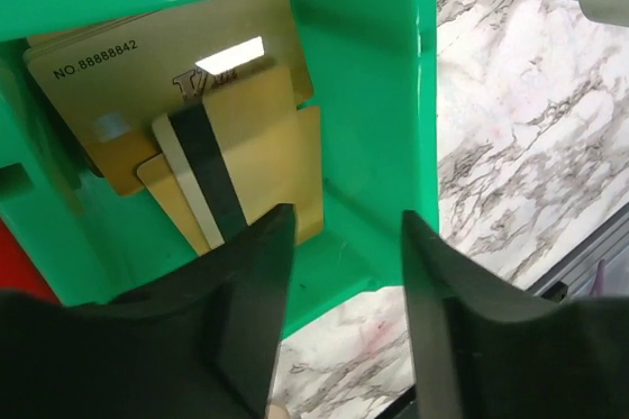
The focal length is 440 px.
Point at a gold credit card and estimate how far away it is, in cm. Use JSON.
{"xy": [110, 75], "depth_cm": 13.8}
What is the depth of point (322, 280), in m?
0.219
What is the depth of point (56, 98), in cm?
13.1
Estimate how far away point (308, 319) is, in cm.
20.6
